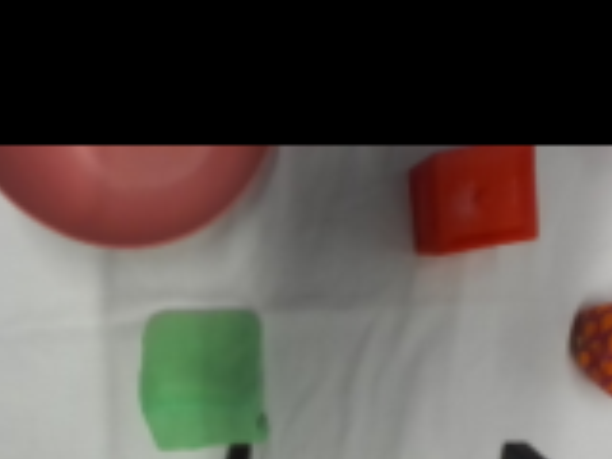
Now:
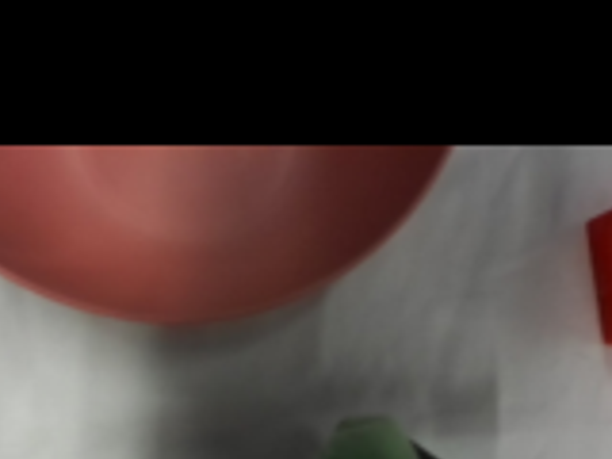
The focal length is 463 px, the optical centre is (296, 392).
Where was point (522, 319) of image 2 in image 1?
[361, 237]
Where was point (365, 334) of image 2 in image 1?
[260, 247]
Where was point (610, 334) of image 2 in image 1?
[418, 248]
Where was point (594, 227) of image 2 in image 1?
[412, 174]
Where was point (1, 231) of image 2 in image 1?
[41, 195]
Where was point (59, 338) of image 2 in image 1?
[78, 249]
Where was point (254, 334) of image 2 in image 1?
[192, 247]
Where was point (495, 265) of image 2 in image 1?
[345, 201]
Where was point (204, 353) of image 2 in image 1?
[163, 259]
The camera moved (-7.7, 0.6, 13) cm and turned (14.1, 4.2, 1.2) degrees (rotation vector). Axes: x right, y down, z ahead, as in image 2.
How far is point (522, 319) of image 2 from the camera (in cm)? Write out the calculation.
Same point in image 1: (361, 237)
Lens distortion: small
Corrected for the turn = (361, 237) rotated by (-14.1, -4.2, -1.2) degrees = (322, 356)
Disparity in x = 322 − 522 = -200 px
Pixels from centre = 322 − 296 = 26 px
Depth = (focal length × move right − pixels from centre × move ahead) ÷ disparity = (463 × (-7.7) − 26 × 13) ÷ (-200) = (-3565.1 − 338) ÷ (-200) = -3903.1 ÷ (-200) = 19.5 cm
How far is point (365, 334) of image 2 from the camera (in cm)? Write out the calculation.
Same point in image 1: (260, 247)
Lens distortion: small
Corrected for the turn = (260, 247) rotated by (-14.1, -4.2, -1.2) degrees = (226, 366)
Disparity in x = 226 − 365 = -139 px
Pixels from centre = 226 − 296 = -70 px
Depth = (focal length × move right − pixels from centre × move ahead) ÷ disparity = (463 × (-7.7) − (-70) × 13) ÷ (-139) = (-3565.1 − (-910)) ÷ (-139) = -2655.1 ÷ (-139) = 19.1 cm
